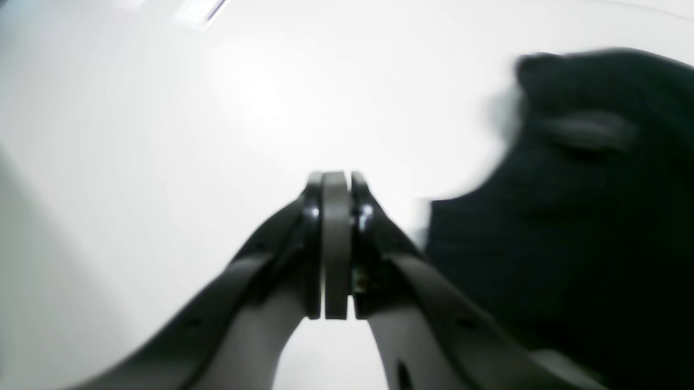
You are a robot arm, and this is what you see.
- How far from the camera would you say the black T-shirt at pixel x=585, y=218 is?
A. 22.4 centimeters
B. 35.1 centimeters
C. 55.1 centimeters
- A
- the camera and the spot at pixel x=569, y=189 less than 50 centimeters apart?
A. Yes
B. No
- A
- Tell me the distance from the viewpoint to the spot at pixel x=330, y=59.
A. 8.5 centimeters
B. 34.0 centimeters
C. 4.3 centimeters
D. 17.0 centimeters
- B
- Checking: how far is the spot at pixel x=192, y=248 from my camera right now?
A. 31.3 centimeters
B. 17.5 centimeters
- A
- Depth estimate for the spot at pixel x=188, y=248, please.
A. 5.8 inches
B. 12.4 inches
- B
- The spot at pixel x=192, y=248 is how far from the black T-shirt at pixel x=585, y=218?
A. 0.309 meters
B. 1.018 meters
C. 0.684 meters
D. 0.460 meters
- A
